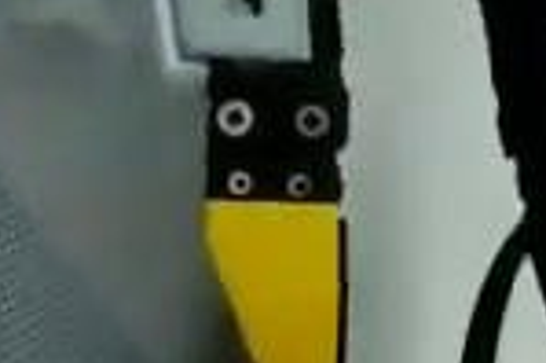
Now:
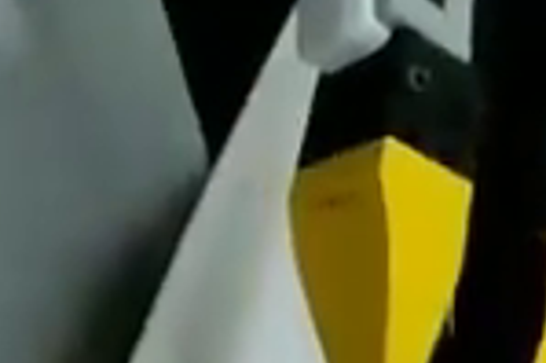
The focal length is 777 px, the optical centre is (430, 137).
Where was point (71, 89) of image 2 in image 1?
[144, 61]
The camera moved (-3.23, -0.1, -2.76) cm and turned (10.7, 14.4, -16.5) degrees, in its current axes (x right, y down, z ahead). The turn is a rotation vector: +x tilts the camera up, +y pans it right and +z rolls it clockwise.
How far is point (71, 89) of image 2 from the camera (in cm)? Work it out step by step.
Match in image 1: (144, 61)
Lens distortion: too large to triangulate
Estimated depth ≈ 28.5 cm
